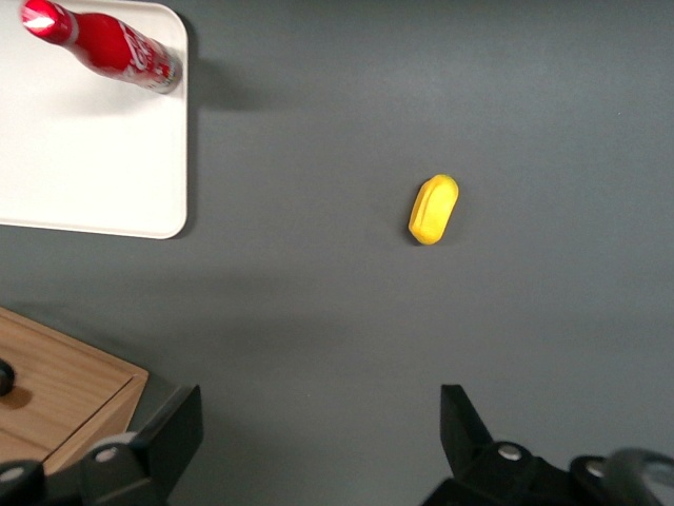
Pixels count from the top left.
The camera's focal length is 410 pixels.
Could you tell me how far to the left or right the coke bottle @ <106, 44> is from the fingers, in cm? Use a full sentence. Compared with the fingertips, the coke bottle @ <106, 44> sits off to the side by 19.2 cm to the left.
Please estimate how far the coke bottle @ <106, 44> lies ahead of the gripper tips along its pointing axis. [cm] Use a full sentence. For the fingertips to be even with the coke bottle @ <106, 44>, the arm must advance 21.6 cm.
